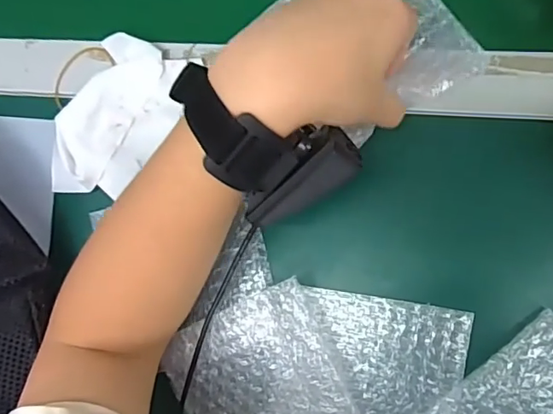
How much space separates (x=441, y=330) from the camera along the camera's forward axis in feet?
1.04

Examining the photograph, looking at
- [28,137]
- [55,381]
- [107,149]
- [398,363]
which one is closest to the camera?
[55,381]

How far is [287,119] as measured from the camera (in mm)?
251

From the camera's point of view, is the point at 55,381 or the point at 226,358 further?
the point at 226,358

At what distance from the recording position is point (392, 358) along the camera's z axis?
0.32 meters

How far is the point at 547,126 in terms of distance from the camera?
1.031ft

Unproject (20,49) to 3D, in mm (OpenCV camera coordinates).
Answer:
(-191, -115, 417)

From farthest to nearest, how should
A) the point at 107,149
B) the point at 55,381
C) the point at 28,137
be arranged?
the point at 28,137 → the point at 107,149 → the point at 55,381

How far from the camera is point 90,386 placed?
0.29 m

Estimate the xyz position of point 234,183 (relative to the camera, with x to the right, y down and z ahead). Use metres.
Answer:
(-0.020, -0.011, 0.260)

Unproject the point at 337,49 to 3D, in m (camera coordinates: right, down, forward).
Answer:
(0.030, -0.074, 0.256)

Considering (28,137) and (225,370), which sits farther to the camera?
(28,137)

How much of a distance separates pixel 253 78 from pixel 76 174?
7.82 inches

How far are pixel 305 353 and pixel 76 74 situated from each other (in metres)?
0.27

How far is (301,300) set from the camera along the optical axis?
0.32 m

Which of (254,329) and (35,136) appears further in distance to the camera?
(35,136)

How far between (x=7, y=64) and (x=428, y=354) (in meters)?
0.38

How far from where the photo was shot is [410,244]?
1.119 ft

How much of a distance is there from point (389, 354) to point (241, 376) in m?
0.10

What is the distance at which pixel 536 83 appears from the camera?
323 mm

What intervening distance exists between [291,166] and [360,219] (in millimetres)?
86

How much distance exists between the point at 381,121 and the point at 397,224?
3.18 inches

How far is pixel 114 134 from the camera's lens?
1.239 feet
